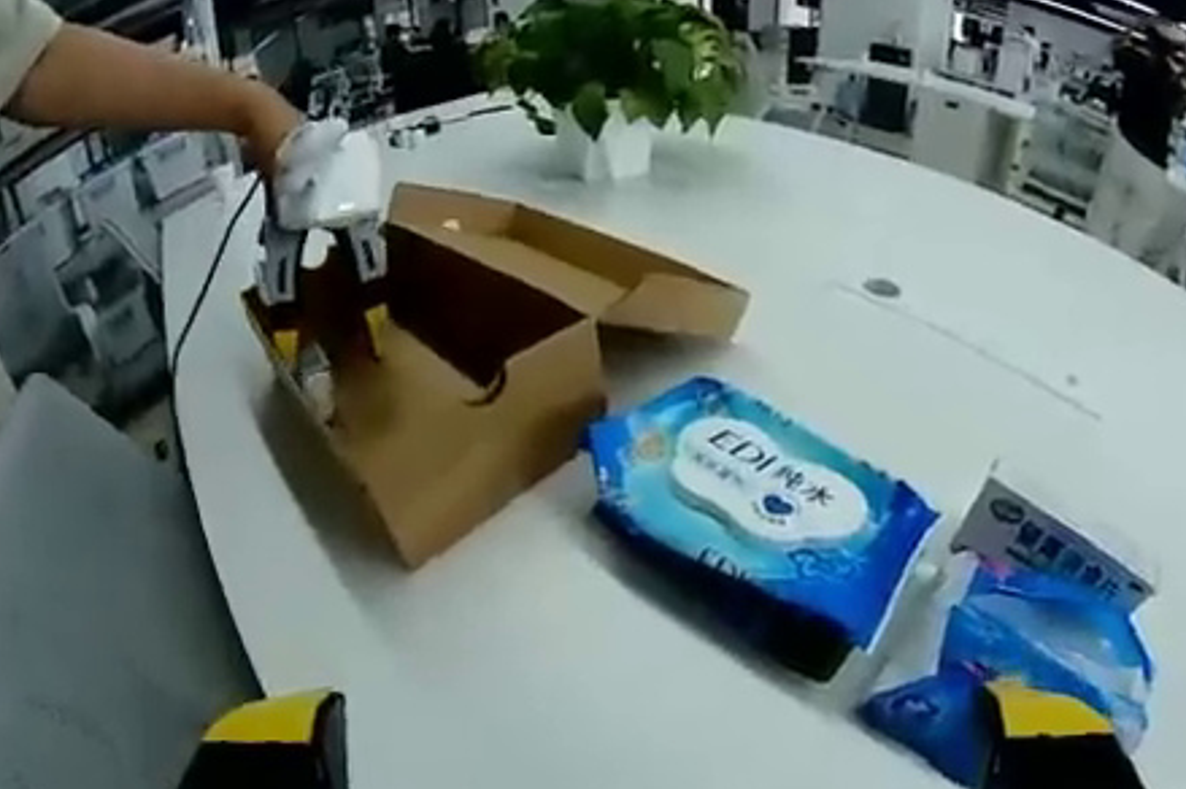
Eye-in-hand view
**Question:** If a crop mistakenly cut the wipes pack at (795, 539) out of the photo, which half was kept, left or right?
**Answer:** Left.

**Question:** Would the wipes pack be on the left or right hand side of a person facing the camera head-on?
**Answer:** Left.

